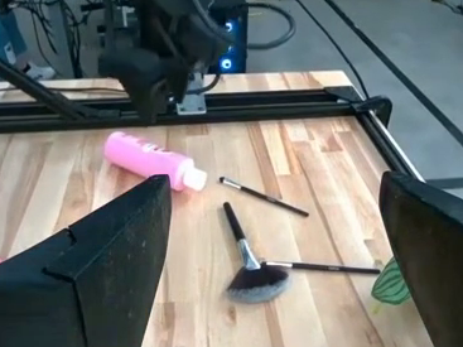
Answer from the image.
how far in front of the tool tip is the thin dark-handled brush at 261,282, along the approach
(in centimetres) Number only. 27.2
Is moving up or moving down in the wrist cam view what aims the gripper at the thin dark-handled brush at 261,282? down
